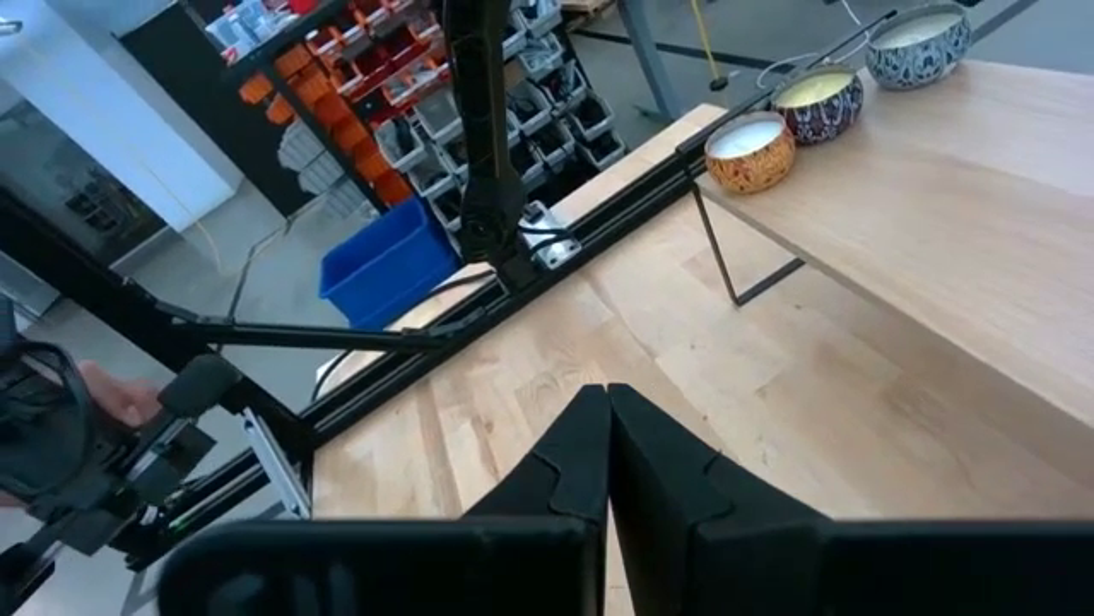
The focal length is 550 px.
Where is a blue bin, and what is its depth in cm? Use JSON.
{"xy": [397, 259], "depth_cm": 219.9}
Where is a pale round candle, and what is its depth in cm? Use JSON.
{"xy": [746, 139], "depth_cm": 39.9}
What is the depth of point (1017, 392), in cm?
23.7
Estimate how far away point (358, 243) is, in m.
2.459
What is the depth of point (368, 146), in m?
2.400
